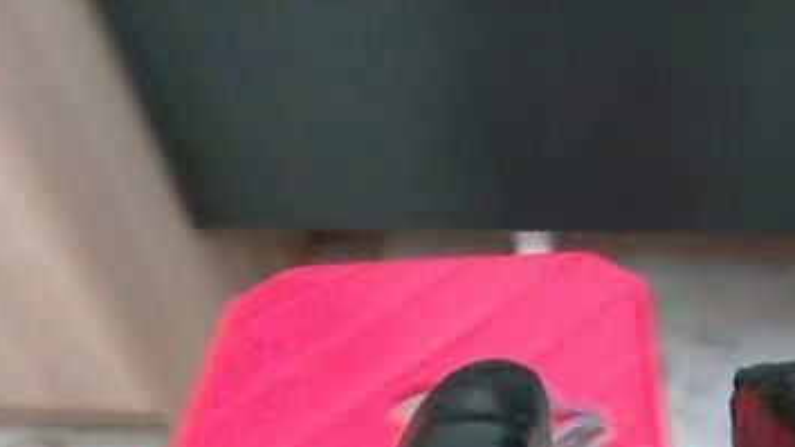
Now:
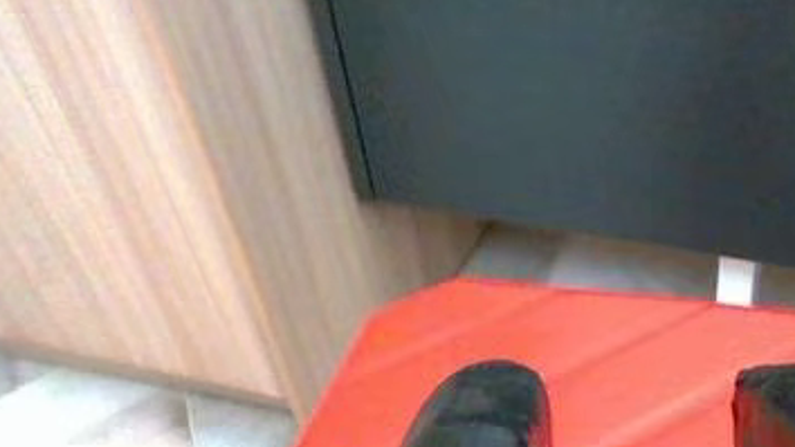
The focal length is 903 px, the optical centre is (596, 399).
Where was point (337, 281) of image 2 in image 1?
[186, 302]
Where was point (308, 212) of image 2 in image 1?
[150, 243]
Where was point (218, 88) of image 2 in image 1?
[57, 145]
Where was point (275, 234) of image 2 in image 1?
[125, 266]
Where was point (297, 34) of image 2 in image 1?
[115, 90]
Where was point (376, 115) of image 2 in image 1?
[198, 152]
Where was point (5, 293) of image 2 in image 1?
out of view
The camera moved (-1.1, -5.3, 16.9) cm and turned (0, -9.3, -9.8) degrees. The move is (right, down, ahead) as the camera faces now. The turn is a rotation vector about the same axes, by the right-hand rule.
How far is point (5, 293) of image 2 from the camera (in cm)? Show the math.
Same point in image 1: out of view, so can't triangulate
Depth ≈ 84.7 cm
